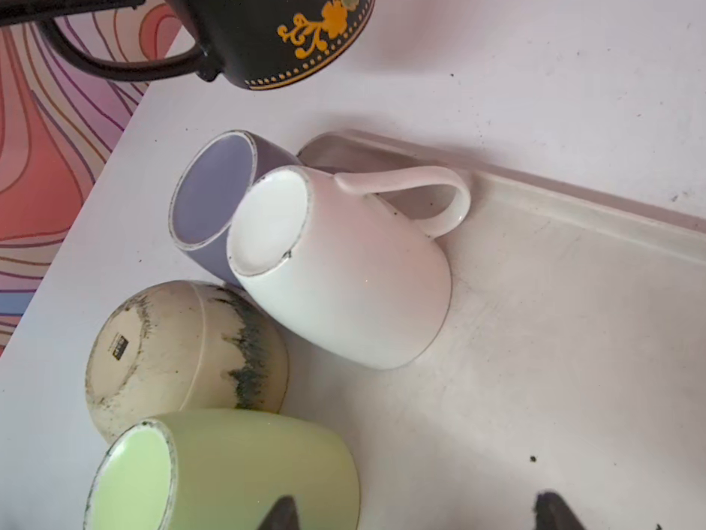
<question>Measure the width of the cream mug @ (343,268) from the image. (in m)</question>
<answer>It measures about 0.080 metres.</answer>
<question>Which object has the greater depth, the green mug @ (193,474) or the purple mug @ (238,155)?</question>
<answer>The purple mug, it's more distant.</answer>
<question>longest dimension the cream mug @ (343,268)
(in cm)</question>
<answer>I'd put the cream mug @ (343,268) at 11.5 centimetres.</answer>
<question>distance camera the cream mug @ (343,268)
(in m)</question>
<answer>That's 0.222 metres.</answer>
